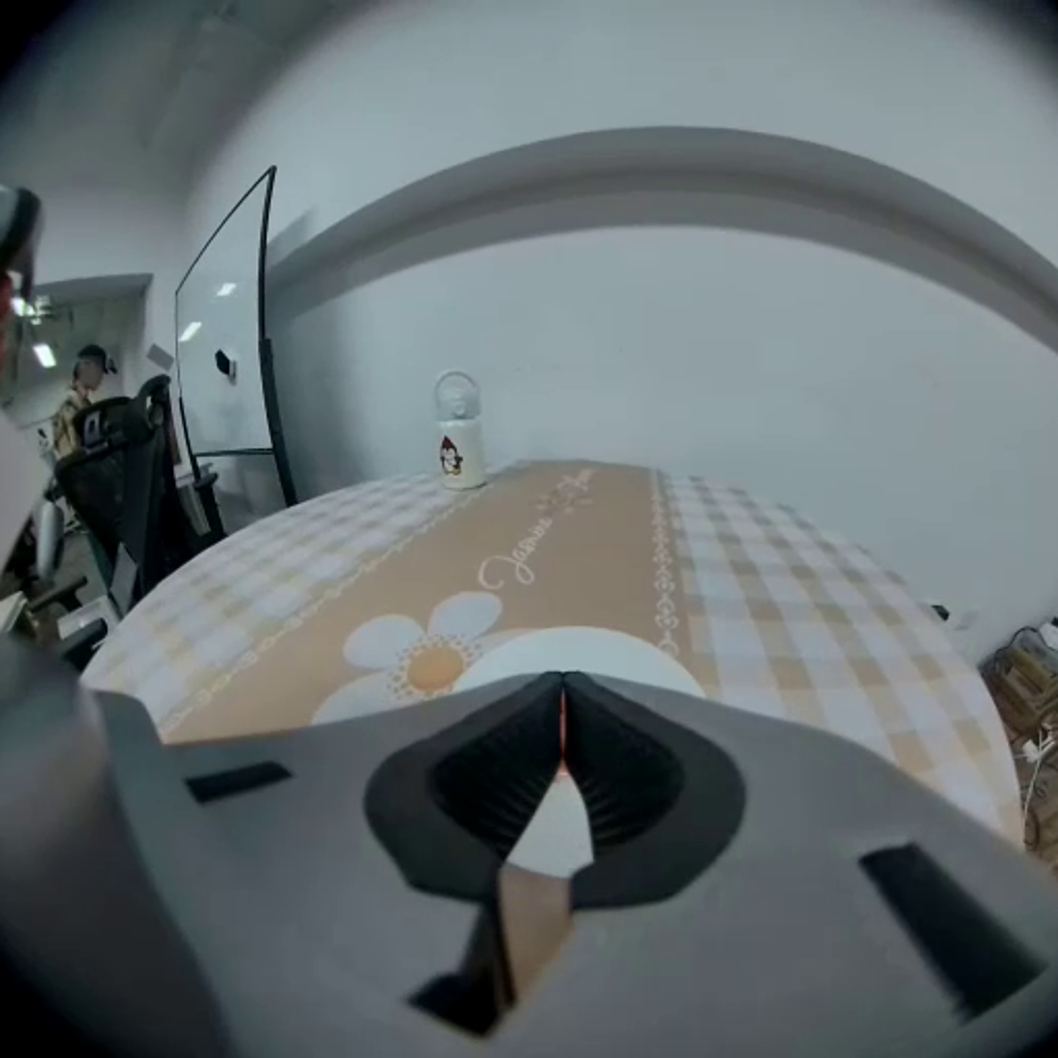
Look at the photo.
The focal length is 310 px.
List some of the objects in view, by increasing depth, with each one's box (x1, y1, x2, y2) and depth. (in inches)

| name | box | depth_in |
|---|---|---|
| white plate | [455, 626, 705, 696] | 8.4 |
| white bottle | [434, 370, 486, 490] | 20.5 |

